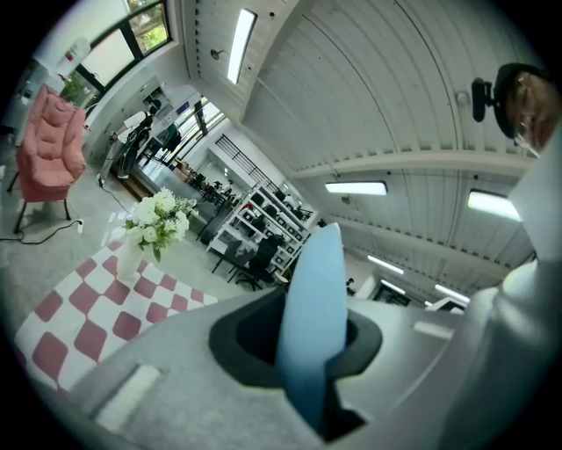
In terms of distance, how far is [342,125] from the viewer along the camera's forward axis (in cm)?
156.4

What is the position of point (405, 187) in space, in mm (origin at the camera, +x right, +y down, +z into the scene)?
(1846, -563, 1646)

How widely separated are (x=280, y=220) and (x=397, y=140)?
2.742 metres

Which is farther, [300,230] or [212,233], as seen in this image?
[300,230]

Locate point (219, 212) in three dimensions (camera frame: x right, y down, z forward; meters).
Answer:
(-2.428, -0.395, 4.369)

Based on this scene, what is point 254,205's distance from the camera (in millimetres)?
2775

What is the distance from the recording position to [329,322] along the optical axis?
0.066 meters

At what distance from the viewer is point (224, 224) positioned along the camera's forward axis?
2555 millimetres

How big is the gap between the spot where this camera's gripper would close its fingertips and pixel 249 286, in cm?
273.5

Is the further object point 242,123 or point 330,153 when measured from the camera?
point 242,123

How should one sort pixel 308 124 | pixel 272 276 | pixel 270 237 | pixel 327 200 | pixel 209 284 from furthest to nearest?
pixel 327 200 > pixel 270 237 > pixel 272 276 > pixel 308 124 > pixel 209 284

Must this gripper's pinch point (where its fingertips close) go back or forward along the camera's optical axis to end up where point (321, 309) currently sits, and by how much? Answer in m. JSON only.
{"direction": "back", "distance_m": 0.040}

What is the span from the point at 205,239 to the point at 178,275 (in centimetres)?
134.6

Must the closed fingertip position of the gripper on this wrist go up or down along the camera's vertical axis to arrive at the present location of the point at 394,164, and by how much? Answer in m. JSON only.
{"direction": "up", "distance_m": 0.804}

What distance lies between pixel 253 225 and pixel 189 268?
1.568 meters

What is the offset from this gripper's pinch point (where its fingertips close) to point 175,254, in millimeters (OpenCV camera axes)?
(-1699, 414, 1504)

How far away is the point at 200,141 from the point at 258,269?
19.392 feet

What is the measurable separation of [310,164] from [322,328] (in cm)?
320.1

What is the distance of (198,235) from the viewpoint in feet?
8.286

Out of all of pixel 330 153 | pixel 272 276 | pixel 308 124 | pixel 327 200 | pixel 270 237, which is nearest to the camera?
pixel 308 124

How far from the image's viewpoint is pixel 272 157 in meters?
3.240

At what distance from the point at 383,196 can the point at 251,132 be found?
10.723ft

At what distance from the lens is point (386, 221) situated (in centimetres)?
264.8

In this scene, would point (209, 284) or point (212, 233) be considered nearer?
point (209, 284)

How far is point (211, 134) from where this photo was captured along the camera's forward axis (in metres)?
4.727

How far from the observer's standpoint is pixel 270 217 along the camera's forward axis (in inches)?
118.70

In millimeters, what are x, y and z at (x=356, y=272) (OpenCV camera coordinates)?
(2556, 1859, 4489)
